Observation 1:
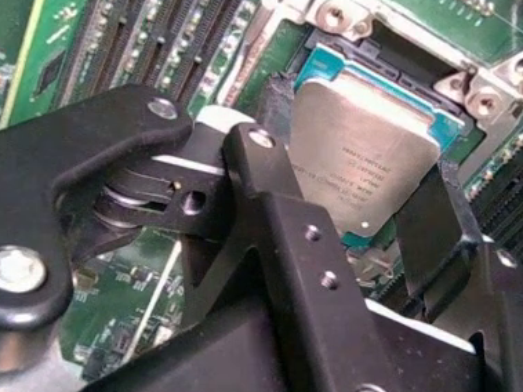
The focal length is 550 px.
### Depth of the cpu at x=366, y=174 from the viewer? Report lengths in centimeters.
The camera is 14.9cm from the cpu at x=366, y=174.

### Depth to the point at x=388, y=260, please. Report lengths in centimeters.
Maybe 17.8cm.

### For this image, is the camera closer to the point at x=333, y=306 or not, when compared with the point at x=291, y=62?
yes

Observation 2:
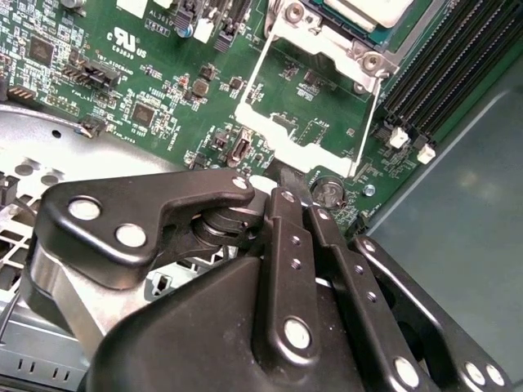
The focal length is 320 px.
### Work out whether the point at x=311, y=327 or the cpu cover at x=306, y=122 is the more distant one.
The cpu cover at x=306, y=122 is the more distant one.

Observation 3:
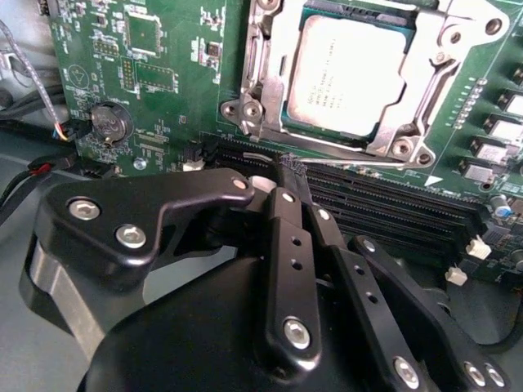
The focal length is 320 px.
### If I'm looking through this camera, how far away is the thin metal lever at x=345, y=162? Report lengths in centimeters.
Somewhere near 15.6cm.

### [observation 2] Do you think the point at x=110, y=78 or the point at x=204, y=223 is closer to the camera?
That would be the point at x=204, y=223.

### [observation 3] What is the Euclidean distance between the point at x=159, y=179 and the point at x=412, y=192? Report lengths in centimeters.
roughly 12.1cm

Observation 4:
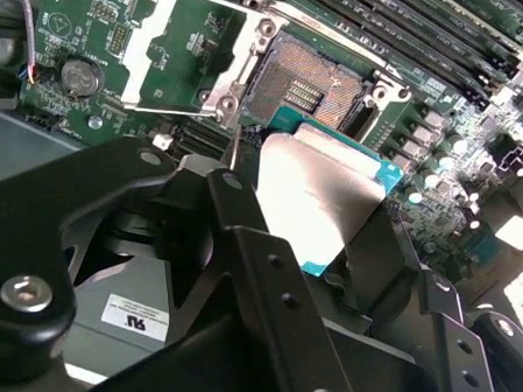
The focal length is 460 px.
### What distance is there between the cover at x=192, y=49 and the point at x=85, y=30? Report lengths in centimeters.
I'd say 5.7cm.

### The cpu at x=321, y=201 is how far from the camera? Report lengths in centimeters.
Its depth is about 14.8cm.

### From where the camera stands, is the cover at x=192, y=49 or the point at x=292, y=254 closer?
That would be the point at x=292, y=254.

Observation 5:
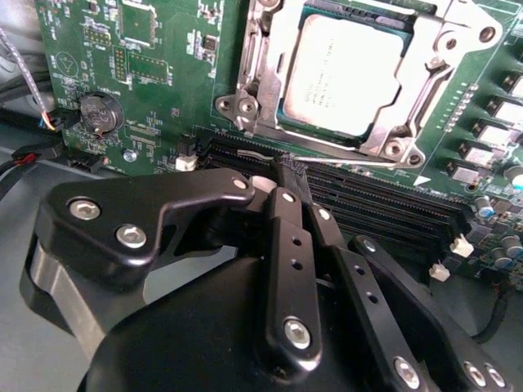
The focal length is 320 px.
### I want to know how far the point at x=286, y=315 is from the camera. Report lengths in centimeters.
Looks like 6.7cm.

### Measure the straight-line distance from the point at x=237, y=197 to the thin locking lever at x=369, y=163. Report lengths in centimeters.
They're about 7.2cm apart.

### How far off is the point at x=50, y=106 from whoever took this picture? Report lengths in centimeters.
Roughly 19.5cm.

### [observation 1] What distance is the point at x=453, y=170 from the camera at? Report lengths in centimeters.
The camera is 14.2cm from the point at x=453, y=170.

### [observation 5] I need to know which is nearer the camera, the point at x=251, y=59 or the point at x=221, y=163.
The point at x=251, y=59 is the nearer one.

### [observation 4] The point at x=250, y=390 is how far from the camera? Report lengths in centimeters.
6.8cm or so.

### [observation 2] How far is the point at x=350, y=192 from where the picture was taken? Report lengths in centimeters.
I'd estimate 21.5cm.

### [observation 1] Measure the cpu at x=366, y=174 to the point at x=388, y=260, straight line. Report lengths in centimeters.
Straight line: 4.2cm.

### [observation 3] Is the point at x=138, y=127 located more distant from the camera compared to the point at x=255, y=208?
yes

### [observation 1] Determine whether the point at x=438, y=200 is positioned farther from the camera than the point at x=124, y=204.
yes

